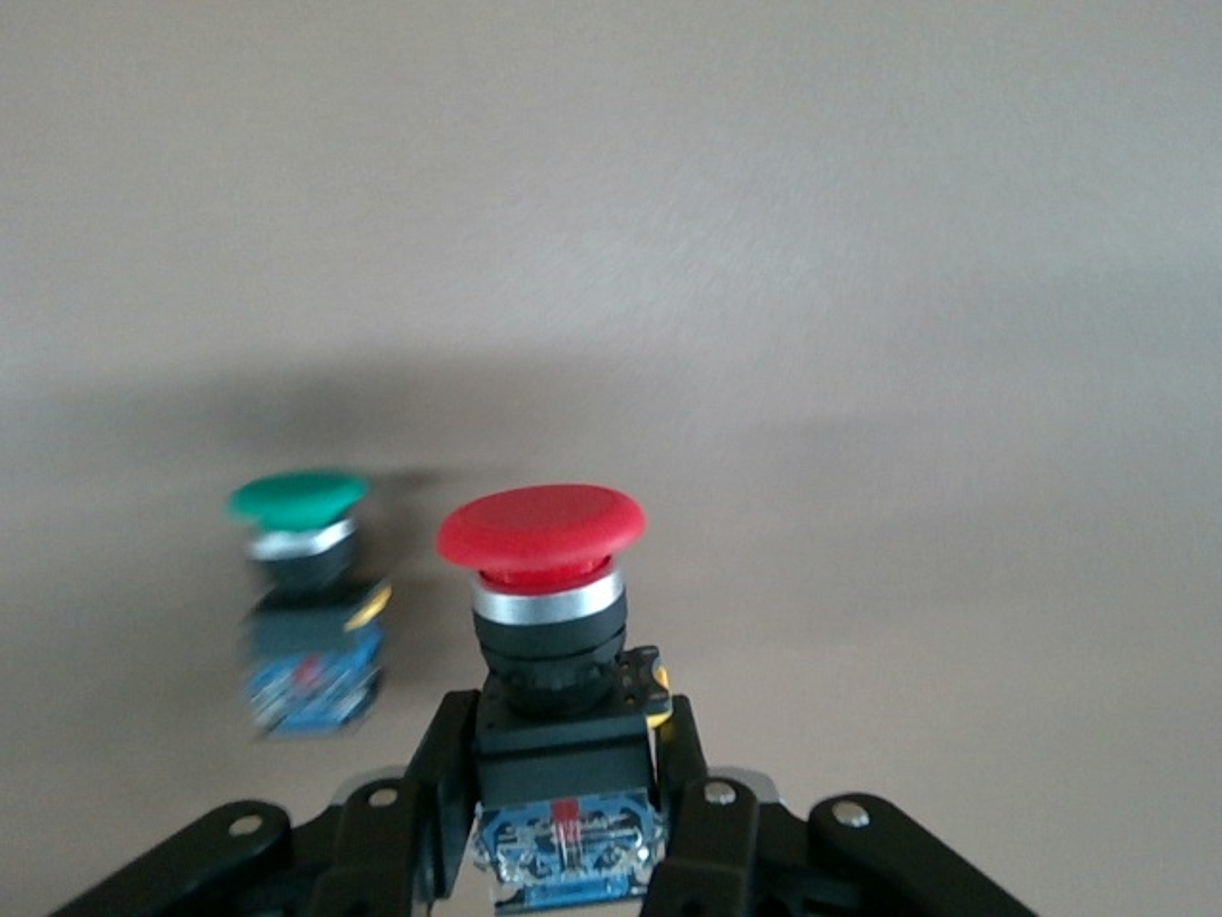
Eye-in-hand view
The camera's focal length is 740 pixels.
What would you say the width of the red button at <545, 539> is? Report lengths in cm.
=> Roughly 3.8 centimeters.
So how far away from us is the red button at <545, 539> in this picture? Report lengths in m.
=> Roughly 0.131 meters.
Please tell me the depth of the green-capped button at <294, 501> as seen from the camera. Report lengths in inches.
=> Roughly 8.8 inches.
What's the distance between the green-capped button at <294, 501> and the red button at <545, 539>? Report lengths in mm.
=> Roughly 126 millimeters.
